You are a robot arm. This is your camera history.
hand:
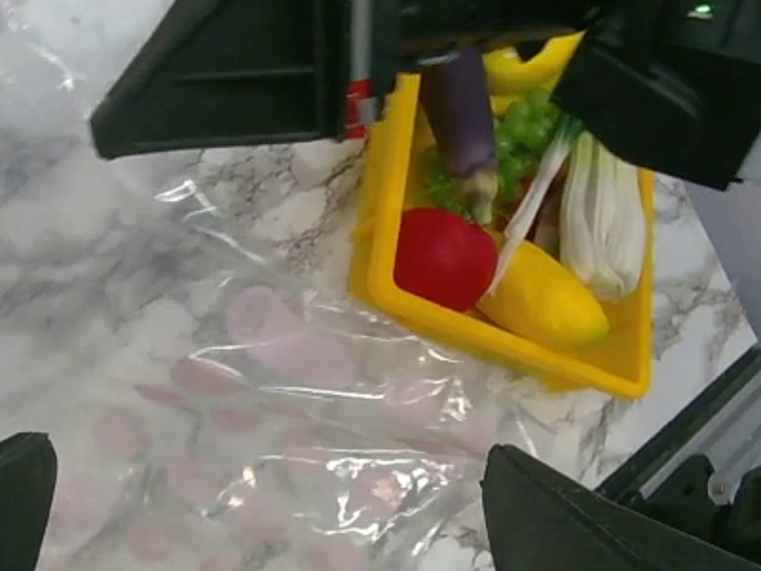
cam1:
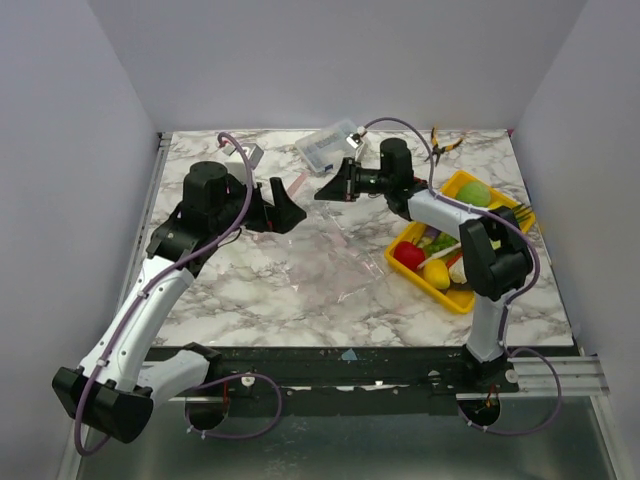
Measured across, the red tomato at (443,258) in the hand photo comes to 2.6 inches.
